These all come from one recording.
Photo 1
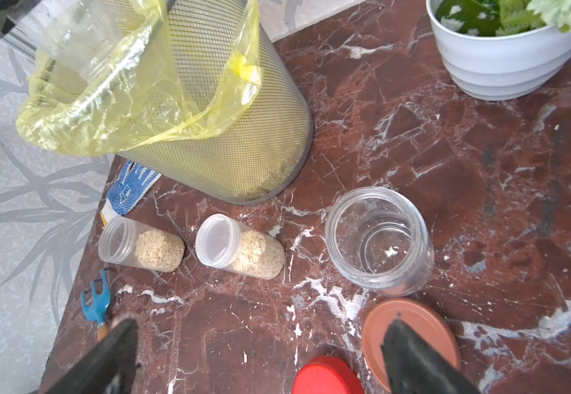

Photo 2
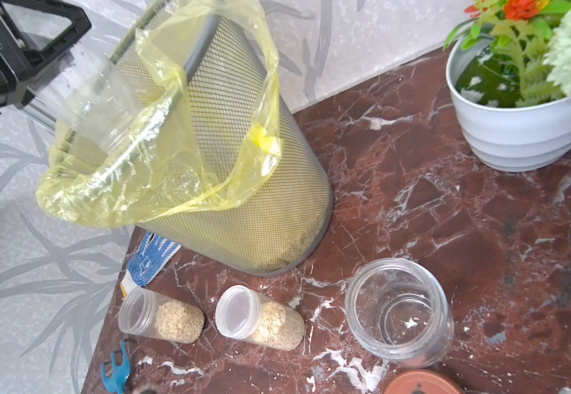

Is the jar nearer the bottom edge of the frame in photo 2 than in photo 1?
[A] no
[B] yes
B

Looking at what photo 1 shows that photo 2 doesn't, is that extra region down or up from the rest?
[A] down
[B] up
A

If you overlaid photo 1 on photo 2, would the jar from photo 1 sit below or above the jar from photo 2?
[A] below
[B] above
B

